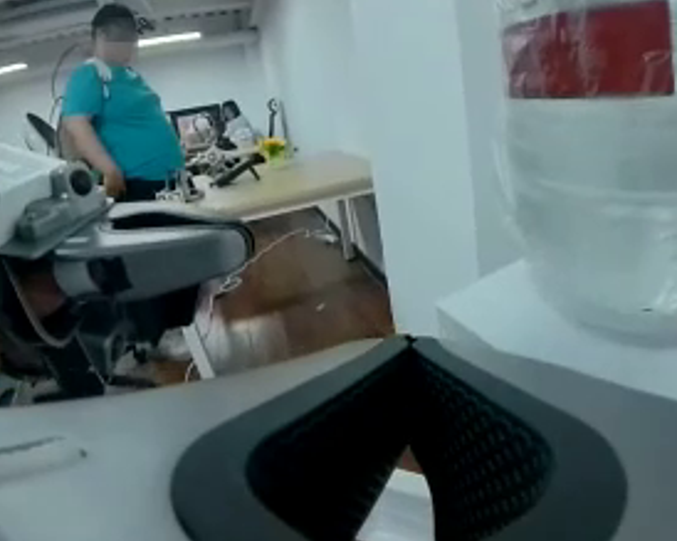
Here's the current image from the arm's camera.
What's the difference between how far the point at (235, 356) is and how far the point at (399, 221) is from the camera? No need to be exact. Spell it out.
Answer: Eighty-nine centimetres.
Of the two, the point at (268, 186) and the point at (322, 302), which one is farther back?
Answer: The point at (322, 302).
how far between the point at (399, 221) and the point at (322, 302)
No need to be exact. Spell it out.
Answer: One hundred twenty-four centimetres.
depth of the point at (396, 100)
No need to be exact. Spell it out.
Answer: Seventy-eight centimetres.
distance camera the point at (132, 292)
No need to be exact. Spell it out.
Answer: Twenty-seven centimetres.
